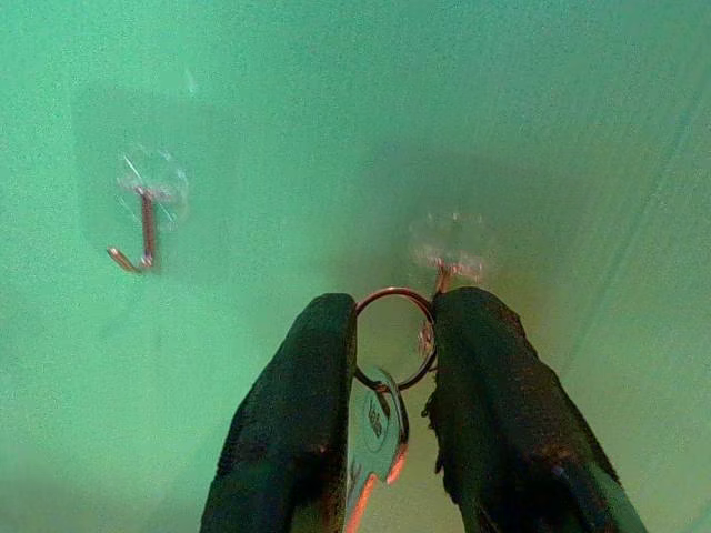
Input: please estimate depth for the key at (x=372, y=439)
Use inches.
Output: 4.2
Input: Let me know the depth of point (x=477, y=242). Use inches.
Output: 4.3
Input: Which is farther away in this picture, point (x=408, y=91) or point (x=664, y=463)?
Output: point (x=664, y=463)
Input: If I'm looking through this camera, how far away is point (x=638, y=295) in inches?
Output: 4.2
